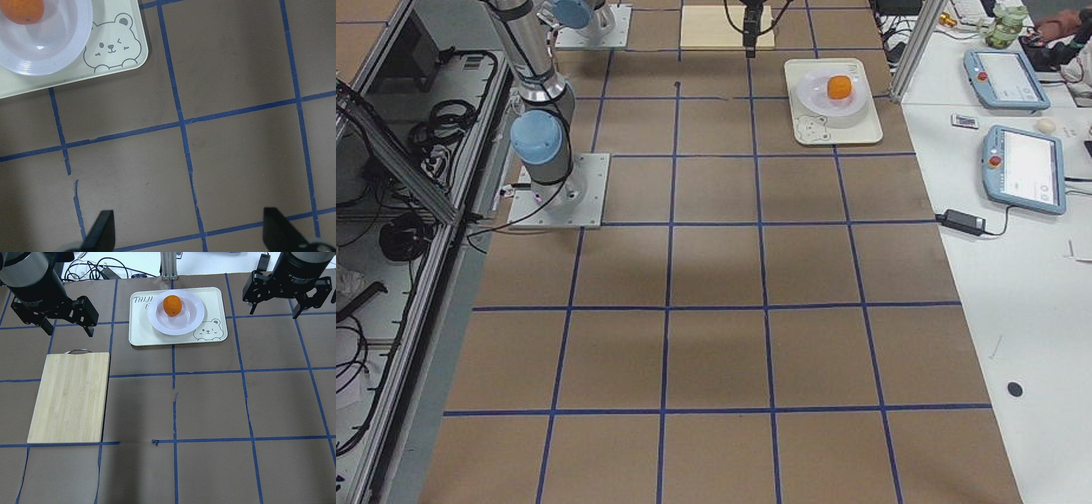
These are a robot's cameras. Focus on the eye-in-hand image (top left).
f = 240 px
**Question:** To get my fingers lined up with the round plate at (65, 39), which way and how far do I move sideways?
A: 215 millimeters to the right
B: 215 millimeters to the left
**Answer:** B: 215 millimeters to the left

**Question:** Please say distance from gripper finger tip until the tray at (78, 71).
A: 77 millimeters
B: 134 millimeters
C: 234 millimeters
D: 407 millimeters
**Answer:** D: 407 millimeters

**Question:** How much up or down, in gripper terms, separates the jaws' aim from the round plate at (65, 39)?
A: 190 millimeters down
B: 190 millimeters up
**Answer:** B: 190 millimeters up

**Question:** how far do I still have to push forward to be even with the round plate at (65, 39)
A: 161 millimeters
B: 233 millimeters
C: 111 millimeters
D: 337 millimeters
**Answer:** D: 337 millimeters

